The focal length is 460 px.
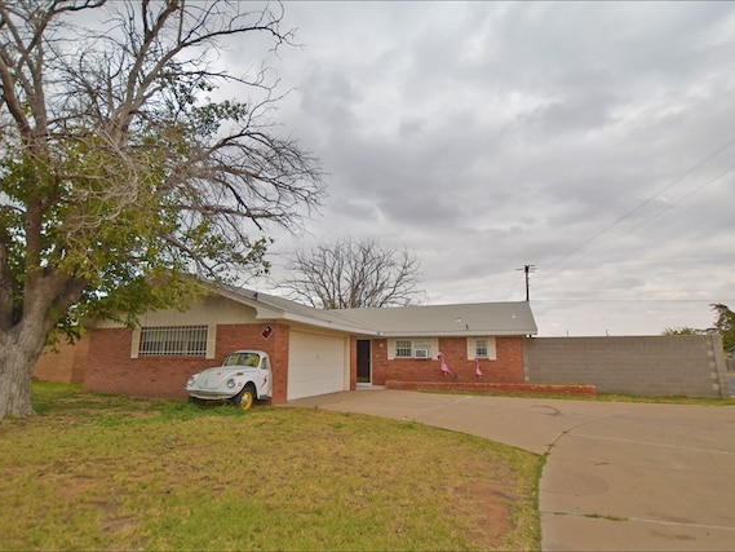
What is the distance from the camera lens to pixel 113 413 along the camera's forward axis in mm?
10152

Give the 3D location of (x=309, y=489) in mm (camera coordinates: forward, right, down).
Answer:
(4980, -633, 2312)

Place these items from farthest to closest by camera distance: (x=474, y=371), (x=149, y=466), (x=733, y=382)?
(x=733, y=382), (x=474, y=371), (x=149, y=466)

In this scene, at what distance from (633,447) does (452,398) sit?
786cm

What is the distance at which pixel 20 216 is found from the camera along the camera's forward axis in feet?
29.9

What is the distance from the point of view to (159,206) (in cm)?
839

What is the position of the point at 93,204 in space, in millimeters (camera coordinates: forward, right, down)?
(7766, -4691, -1213)

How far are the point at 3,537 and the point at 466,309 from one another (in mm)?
21057

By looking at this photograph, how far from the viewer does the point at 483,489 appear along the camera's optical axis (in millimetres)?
5421

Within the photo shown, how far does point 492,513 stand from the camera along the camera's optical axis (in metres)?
4.62

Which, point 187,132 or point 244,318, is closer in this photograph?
point 187,132

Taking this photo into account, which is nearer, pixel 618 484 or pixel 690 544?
pixel 690 544

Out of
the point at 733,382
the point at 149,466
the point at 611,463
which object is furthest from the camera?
the point at 733,382

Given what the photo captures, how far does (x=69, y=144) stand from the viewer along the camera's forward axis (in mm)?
7360

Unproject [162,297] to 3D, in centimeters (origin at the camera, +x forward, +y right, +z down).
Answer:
(1024, -462, 50)

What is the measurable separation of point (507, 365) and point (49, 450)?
56.1ft

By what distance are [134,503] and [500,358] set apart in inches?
691

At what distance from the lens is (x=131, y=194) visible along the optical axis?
628 cm

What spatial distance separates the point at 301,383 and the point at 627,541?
11409 mm

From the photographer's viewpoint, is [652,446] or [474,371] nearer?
[652,446]

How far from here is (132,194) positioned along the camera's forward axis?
6.24m

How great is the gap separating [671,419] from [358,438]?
861cm

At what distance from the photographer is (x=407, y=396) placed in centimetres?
1650
